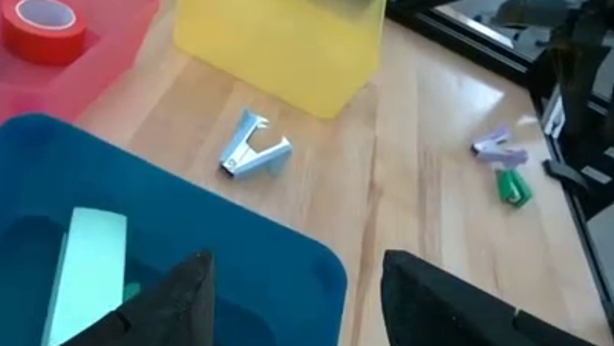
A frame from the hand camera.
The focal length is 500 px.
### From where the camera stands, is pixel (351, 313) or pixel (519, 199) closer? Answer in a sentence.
For pixel (351, 313) versus pixel (519, 199), closer to the camera is pixel (351, 313).

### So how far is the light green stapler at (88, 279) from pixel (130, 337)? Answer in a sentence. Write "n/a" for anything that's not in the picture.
In the real scene, the light green stapler at (88, 279) and pixel (130, 337) are separated by 0.167 m, point to point.

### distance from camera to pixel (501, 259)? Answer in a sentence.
In this image, the depth of pixel (501, 259) is roughly 0.445 m.

